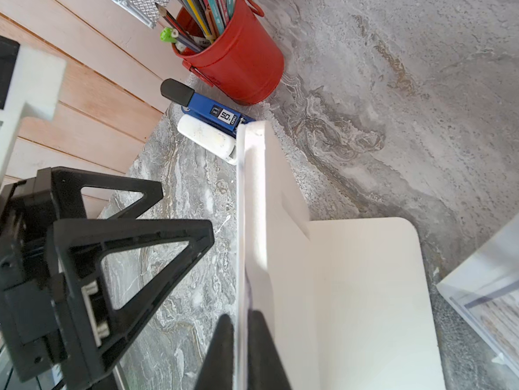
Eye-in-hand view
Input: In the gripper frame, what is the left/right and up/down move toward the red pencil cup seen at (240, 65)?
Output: It's 1.0 centimeters left and 2.7 centimeters up.
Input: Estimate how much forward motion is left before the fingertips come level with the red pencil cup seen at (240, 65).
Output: About 28.8 centimeters.
